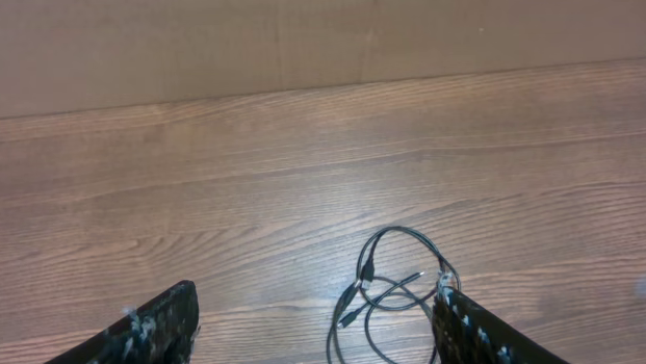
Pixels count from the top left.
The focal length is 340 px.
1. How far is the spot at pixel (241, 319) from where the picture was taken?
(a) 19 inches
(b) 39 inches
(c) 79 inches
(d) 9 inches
(a)
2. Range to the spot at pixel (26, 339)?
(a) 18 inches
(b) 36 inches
(a)
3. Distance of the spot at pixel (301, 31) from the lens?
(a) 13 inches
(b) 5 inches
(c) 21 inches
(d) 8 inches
(c)
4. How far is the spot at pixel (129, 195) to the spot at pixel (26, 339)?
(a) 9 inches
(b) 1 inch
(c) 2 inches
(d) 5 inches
(a)
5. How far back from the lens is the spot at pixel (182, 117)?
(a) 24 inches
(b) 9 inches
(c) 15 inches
(a)
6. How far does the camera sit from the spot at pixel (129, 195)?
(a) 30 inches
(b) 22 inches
(b)
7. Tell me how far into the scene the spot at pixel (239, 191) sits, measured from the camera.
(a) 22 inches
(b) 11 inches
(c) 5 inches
(a)
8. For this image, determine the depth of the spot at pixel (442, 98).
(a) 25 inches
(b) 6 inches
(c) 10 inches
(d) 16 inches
(a)
